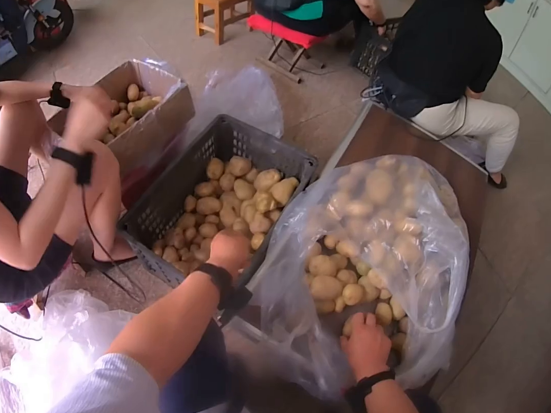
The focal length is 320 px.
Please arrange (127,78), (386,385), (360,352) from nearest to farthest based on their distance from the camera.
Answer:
(386,385) → (360,352) → (127,78)

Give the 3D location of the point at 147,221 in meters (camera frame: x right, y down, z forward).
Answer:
(-0.355, 0.043, 0.832)

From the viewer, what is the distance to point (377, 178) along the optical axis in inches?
32.23

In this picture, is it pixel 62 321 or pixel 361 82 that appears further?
pixel 361 82

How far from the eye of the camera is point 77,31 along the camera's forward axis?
6.018 ft

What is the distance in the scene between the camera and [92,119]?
0.48 meters

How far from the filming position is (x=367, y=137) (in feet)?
3.44

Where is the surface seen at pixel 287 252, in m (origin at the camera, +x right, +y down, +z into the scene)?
(0.027, 0.106, 0.731)

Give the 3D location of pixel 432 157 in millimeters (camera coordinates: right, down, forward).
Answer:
(577, -176, 1045)

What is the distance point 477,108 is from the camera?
1052mm

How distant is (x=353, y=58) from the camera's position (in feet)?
5.60

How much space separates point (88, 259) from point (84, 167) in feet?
1.74

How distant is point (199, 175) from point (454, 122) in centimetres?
100.0

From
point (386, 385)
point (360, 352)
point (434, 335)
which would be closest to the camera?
point (386, 385)

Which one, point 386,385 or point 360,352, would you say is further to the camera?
point 360,352

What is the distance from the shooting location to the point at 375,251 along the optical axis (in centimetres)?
67.2

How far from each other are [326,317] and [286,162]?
1.637 ft

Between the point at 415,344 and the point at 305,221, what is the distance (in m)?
0.40

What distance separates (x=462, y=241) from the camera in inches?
25.28

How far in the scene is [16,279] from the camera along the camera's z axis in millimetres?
533

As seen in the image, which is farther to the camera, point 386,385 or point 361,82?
point 361,82

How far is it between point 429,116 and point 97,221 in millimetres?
1177

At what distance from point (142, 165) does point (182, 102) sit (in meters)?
0.23
